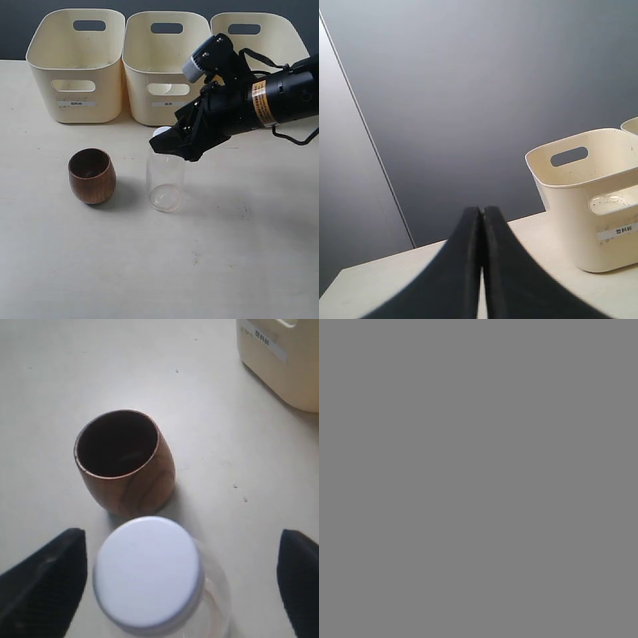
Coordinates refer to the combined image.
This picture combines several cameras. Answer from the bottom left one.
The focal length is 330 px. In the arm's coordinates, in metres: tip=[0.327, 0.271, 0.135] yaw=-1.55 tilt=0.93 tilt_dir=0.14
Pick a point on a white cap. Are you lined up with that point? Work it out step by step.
White cap: at (148, 570)
Where the gripper would land if lowered straight down: (184, 552)
Gap right in the image: about -0.012 m
Gap up in the image: about -0.008 m
Image right, in the arm's axes = (cos(yaw), sin(yaw)) = (cos(-1.55), sin(-1.55)) = (0.021, -1.000)
Image up, in the arm's axes = (-sin(yaw), cos(yaw)) = (1.000, 0.021)
Move = gap right * image right + gap up * image up = -0.012 * (0.021, -1.000) + (-0.008) * (1.000, 0.021) = (-0.008, 0.012) m
Goal = tip + move = (0.327, 0.271) + (-0.008, 0.012) = (0.319, 0.283) m
Distance to move = sqrt((-0.008)^2 + 0.012^2) = 0.014 m
Lined up (within 0.02 m)? 0.014 < 0.02, so yes
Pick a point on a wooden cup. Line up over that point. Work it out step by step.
Wooden cup: at (126, 462)
Where the gripper would land if lowered straight down: (184, 552)
Gap right in the image: about -0.070 m
Gap up in the image: about 0.121 m
Image right, in the arm's axes = (cos(yaw), sin(yaw)) = (cos(-1.55), sin(-1.55)) = (0.021, -1.000)
Image up, in the arm's axes = (-sin(yaw), cos(yaw)) = (1.000, 0.021)
Move = gap right * image right + gap up * image up = -0.070 * (0.021, -1.000) + 0.121 * (1.000, 0.021) = (0.120, 0.073) m
Goal = tip + move = (0.327, 0.271) + (0.120, 0.073) = (0.447, 0.344) m
Distance to move = sqrt(0.120^2 + 0.073^2) = 0.140 m
Already lined up (within 0.02 m)? 0.140 >= 0.02, so no
